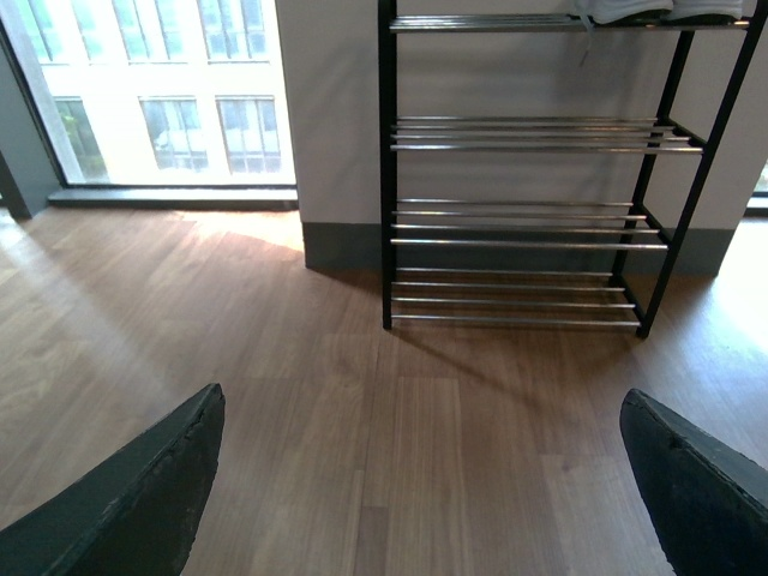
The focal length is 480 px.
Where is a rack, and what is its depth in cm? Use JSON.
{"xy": [652, 137], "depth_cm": 85.2}
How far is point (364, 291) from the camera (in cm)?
106.5
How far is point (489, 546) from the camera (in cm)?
58.0
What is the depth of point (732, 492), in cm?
7.1
